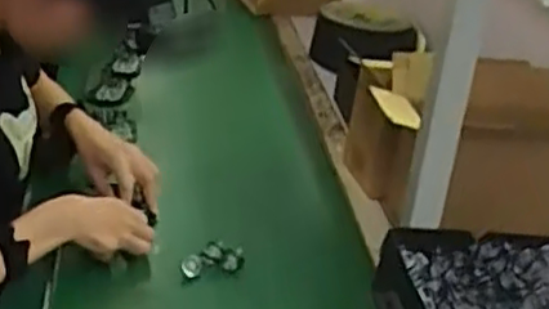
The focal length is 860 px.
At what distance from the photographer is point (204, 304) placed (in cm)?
100.1

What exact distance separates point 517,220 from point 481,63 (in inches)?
8.47

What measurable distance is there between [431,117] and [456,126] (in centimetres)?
3.9

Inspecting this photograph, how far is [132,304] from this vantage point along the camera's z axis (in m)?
0.98

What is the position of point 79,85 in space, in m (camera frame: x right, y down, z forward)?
(-0.315, -0.111, 1.393)

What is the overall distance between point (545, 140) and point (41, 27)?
63.2 centimetres

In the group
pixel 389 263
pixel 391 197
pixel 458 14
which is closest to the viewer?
pixel 458 14

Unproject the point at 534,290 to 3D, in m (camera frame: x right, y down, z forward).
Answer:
(0.285, 0.149, 0.952)

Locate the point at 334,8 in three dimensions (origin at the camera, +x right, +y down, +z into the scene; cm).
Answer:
(12.3, -29.9, 175.1)

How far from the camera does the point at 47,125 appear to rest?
117.8cm

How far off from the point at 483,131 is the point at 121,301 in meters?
0.46

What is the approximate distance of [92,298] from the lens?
967mm

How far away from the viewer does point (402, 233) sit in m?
1.00

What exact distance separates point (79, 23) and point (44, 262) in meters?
0.28

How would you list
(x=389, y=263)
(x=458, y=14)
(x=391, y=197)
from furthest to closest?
(x=391, y=197), (x=389, y=263), (x=458, y=14)

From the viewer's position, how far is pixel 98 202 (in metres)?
1.01

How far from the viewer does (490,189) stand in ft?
3.51

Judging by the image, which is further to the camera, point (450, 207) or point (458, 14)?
point (450, 207)

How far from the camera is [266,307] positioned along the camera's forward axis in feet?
3.28

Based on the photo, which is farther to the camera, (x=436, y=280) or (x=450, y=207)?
(x=450, y=207)

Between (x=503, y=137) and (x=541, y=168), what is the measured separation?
0.09 m

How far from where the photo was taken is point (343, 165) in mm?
1317
